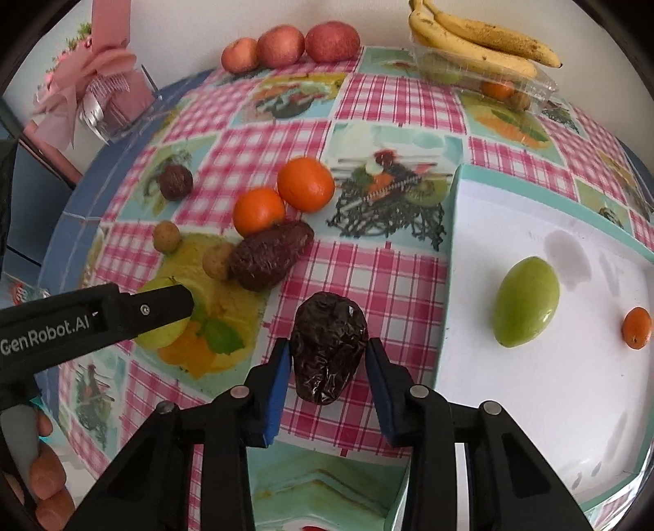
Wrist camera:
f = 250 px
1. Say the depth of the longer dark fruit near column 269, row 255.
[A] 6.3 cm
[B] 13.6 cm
[B]
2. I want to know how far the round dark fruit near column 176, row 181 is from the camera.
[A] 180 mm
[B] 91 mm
[A]
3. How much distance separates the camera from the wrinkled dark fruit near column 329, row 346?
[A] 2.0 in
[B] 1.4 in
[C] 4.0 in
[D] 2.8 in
[C]
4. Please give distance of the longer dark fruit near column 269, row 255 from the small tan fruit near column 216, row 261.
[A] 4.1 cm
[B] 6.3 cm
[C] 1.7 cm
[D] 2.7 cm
[A]
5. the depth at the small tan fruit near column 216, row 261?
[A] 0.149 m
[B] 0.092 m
[A]
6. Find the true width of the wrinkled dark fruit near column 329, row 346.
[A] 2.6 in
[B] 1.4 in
[B]
